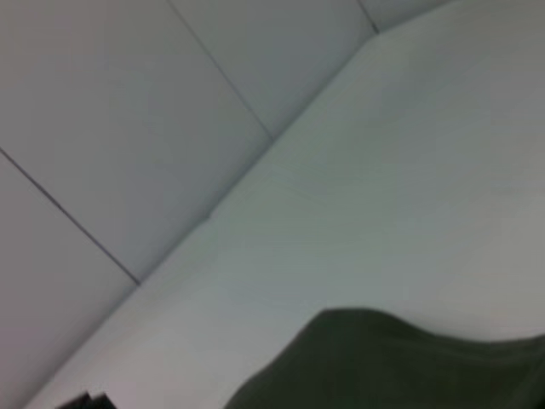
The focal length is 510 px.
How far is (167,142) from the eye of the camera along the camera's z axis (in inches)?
36.47

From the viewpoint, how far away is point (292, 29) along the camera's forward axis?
1.067 metres

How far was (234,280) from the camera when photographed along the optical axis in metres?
0.642

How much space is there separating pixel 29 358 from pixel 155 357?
1.011 ft

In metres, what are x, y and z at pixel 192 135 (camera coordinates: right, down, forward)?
(-0.156, -0.132, 0.955)

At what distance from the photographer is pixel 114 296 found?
87.6 centimetres

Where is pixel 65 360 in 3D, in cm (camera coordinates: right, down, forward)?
(-33.6, 24.3, 83.0)

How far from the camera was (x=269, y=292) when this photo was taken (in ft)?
1.838

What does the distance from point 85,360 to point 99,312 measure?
115mm

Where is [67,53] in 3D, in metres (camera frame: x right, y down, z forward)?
(-0.332, -0.245, 0.828)

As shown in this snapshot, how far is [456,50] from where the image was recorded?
77.5 cm

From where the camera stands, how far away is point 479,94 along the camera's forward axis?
0.613 metres

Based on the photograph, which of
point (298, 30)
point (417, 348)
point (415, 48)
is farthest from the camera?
point (298, 30)

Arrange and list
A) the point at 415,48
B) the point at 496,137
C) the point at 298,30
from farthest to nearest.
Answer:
the point at 298,30
the point at 415,48
the point at 496,137

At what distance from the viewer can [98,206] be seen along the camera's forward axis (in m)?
0.861

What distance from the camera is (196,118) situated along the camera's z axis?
957 millimetres

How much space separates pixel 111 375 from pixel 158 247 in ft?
0.966

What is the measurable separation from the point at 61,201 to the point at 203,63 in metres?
0.356

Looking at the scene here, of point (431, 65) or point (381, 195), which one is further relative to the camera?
point (431, 65)

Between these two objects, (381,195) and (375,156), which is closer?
(381,195)

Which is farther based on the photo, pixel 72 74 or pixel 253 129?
pixel 253 129

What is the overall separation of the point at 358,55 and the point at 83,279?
0.718m

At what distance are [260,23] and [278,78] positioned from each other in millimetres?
111
